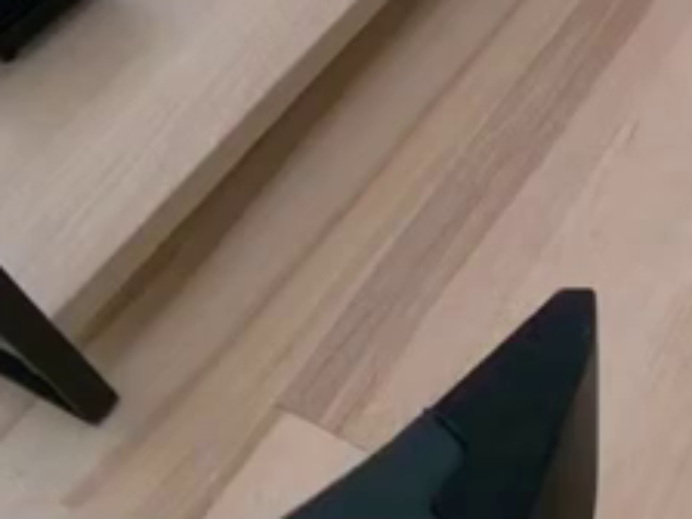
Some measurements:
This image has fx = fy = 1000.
In this picture, how far from the camera is point 60,103? Tell me briefly.
Answer: About 35.0 centimeters.
which one is more distant point 424,338 or point 576,1
Tell me briefly.
Answer: Point 576,1 is more distant.
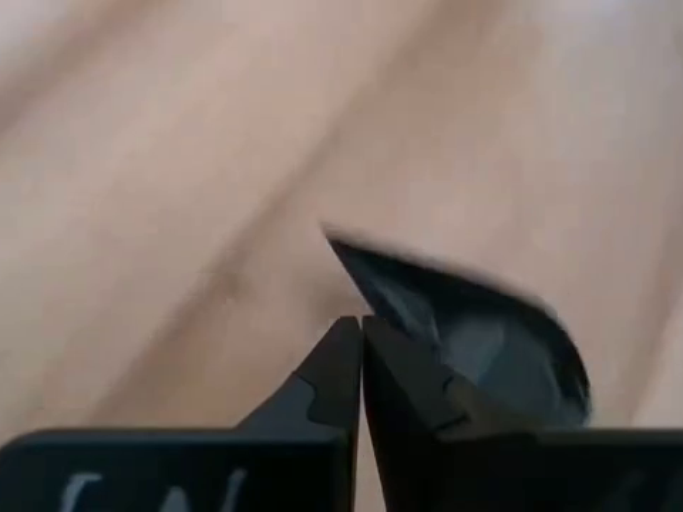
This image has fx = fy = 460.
In this picture, how far from the camera is point 229,96? Tell me briefly.
Answer: About 15.2 centimeters.
which one is more distant point 288,37 or point 70,285
Tell me briefly.
Answer: Point 288,37 is more distant.
